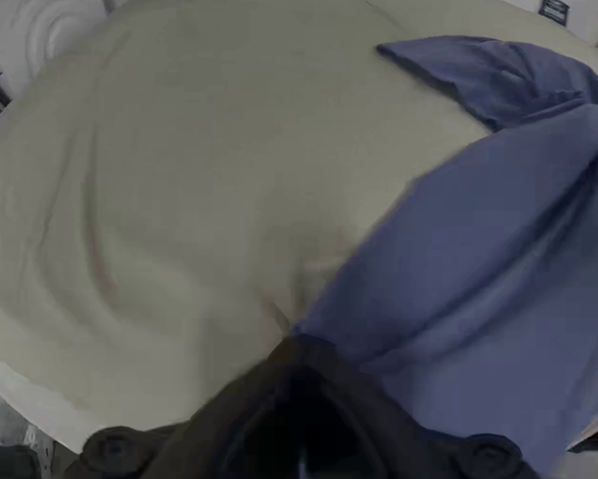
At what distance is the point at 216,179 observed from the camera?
0.505ft

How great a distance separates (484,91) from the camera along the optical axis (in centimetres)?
18.6

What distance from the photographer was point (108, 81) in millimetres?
243

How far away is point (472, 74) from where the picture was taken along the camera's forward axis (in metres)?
0.194

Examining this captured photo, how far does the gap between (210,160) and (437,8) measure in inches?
18.54

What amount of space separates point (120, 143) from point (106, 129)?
0.041 m

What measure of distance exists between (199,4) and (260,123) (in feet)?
1.504

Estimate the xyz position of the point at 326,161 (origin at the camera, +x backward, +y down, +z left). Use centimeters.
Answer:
(-15.4, -4.5, -1.6)

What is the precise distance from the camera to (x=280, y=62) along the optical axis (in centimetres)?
20.7

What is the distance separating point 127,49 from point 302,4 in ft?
0.904

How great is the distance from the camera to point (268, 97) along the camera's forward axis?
0.181 metres

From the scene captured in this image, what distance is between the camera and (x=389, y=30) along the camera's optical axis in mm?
239

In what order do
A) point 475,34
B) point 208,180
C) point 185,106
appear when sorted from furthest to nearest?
1. point 475,34
2. point 185,106
3. point 208,180

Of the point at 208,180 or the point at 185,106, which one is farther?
the point at 185,106

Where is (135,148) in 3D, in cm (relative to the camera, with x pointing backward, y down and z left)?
(-17.5, -6.8, 12.5)

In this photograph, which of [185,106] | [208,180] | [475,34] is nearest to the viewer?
[208,180]

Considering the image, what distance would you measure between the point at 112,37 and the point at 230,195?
54.8 cm

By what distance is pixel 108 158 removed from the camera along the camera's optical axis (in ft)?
0.576

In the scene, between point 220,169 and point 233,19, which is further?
point 233,19

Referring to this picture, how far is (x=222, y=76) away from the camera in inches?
8.02

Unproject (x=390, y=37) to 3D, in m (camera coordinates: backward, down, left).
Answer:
(-0.228, -0.217, -0.097)

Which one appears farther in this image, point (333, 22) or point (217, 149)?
point (333, 22)

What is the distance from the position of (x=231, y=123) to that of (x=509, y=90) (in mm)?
262
